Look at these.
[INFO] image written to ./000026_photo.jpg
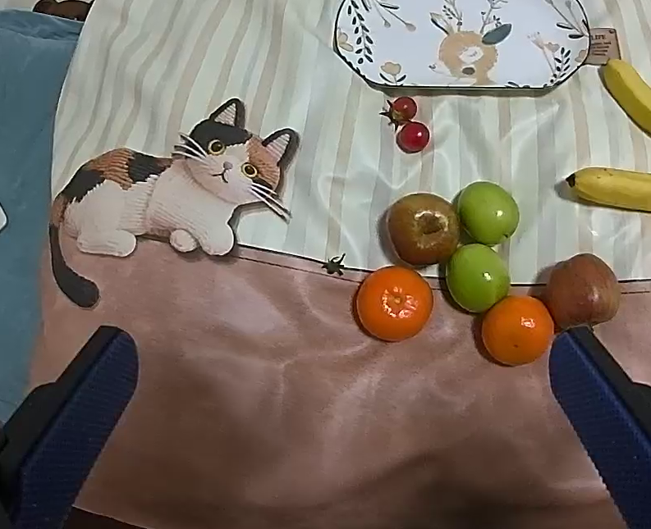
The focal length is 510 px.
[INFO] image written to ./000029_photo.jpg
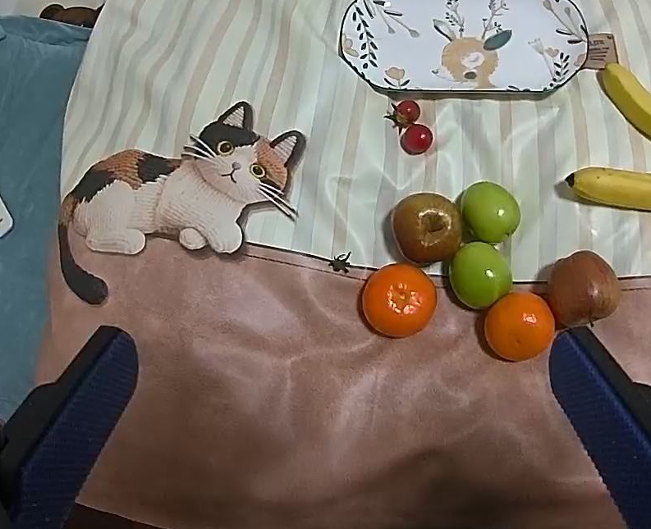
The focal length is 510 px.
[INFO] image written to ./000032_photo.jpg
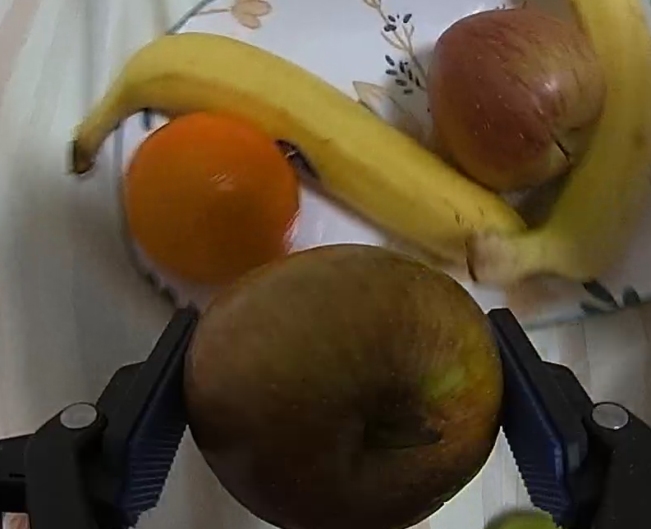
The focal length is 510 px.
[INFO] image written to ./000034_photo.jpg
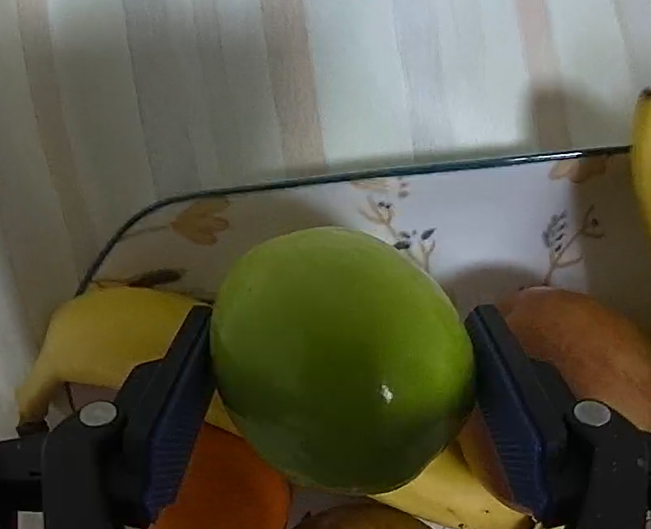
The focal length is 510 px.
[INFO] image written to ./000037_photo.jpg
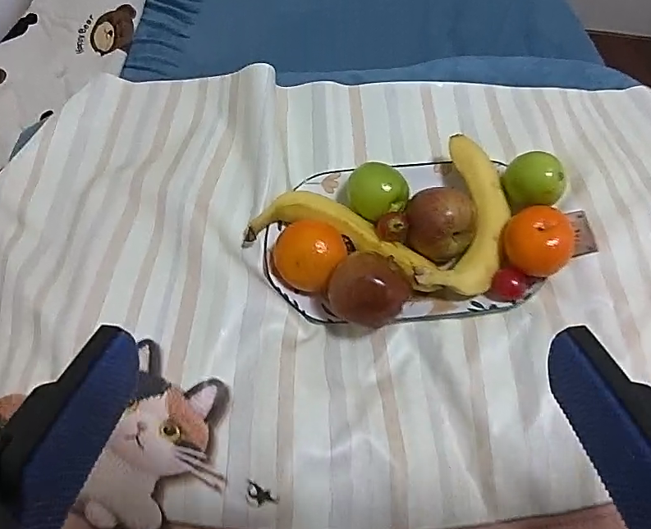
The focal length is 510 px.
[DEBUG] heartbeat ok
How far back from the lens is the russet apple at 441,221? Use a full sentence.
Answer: The russet apple at 441,221 appears at a camera distance of 40.8 cm.
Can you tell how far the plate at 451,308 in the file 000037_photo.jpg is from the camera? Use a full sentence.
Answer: The plate at 451,308 in the file 000037_photo.jpg sits 42.2 cm from the camera.
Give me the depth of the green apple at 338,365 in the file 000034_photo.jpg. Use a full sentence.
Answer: Measured from the camera, the green apple at 338,365 in the file 000034_photo.jpg is 8.8 cm away.
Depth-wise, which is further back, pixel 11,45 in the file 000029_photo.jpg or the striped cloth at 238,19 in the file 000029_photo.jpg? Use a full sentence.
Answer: Comparing how far pixel 11,45 in the file 000029_photo.jpg and the striped cloth at 238,19 in the file 000029_photo.jpg are from the camera, the farther is pixel 11,45 in the file 000029_photo.jpg.
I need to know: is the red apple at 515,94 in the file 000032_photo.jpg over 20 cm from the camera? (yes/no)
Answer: No.
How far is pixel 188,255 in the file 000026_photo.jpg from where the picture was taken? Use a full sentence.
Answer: By my estimate, pixel 188,255 in the file 000026_photo.jpg is 43.7 cm from the camera.
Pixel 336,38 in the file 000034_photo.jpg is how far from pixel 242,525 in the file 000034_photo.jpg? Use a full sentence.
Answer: The distance of pixel 242,525 in the file 000034_photo.jpg from pixel 336,38 in the file 000034_photo.jpg is about 15.0 cm.
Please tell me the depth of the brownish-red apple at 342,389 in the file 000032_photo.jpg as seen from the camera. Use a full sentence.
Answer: The z-distance from the camera to the brownish-red apple at 342,389 in the file 000032_photo.jpg is 8.8 cm.
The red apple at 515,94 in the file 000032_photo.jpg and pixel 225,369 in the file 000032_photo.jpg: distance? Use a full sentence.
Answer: A straight line from the red apple at 515,94 in the file 000032_photo.jpg to pixel 225,369 in the file 000032_photo.jpg would be 11.4 cm long.
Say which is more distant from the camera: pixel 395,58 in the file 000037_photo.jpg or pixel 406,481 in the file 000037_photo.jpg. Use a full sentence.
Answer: Between pixel 395,58 in the file 000037_photo.jpg and pixel 406,481 in the file 000037_photo.jpg, the more distant from the lens is pixel 395,58 in the file 000037_photo.jpg.
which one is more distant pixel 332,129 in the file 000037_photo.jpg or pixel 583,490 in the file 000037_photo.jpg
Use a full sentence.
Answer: For pixel 332,129 in the file 000037_photo.jpg versus pixel 583,490 in the file 000037_photo.jpg, the deeper object is pixel 332,129 in the file 000037_photo.jpg.
